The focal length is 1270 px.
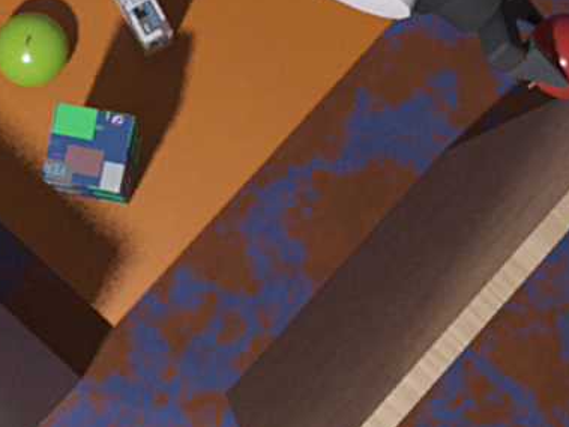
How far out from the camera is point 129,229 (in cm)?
127.2

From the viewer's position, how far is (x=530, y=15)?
118.1cm

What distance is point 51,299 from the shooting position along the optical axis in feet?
6.892

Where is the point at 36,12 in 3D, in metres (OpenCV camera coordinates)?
(-0.245, -0.198, 1.236)

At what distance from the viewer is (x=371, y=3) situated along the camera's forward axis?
1071mm

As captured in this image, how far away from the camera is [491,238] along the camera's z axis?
1.172 metres

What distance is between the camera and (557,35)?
1135 millimetres

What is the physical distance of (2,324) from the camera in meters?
1.906

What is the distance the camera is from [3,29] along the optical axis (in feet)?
3.992

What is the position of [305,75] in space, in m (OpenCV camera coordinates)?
(0.022, -0.140, 1.295)

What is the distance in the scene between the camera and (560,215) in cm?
104.3
